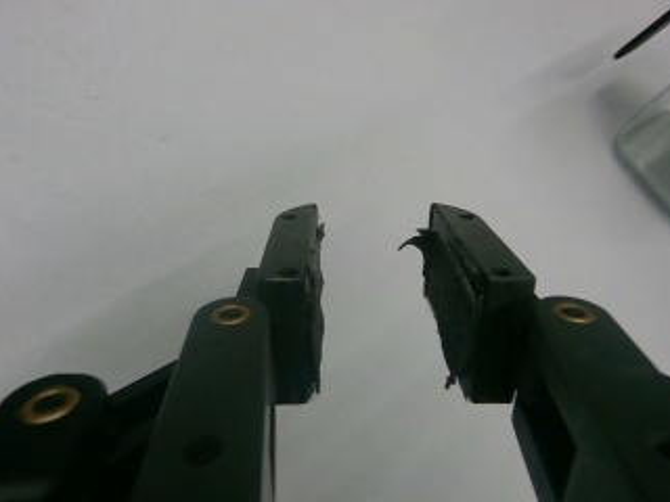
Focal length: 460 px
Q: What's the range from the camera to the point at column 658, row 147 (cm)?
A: About 22.5 centimetres
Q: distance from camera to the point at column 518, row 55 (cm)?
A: About 25.5 centimetres
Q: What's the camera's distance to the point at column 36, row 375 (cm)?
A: About 13.8 centimetres
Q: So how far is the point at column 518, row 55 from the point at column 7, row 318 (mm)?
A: About 270 millimetres
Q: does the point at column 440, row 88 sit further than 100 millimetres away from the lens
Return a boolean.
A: True
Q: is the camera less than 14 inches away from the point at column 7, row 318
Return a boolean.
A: True
